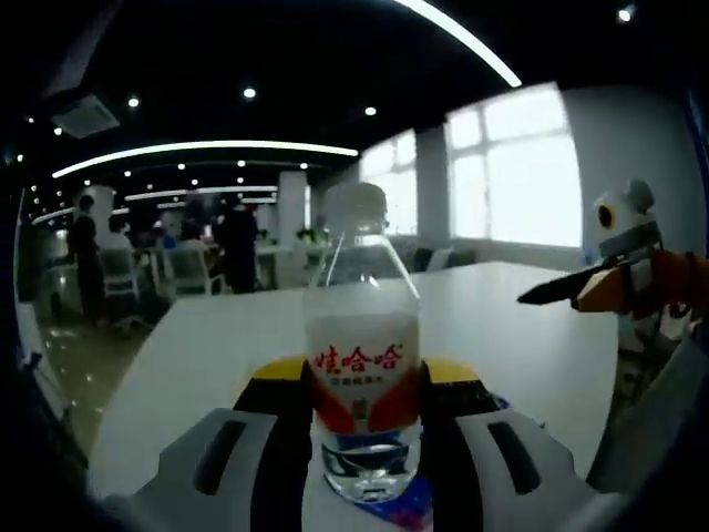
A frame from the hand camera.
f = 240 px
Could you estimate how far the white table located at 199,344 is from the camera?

about 1.6 ft

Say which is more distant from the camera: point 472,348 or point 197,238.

point 197,238

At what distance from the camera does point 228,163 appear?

about 13.8 ft

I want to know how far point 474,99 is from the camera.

about 7.3 ft

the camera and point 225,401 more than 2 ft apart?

no

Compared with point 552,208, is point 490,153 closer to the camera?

no

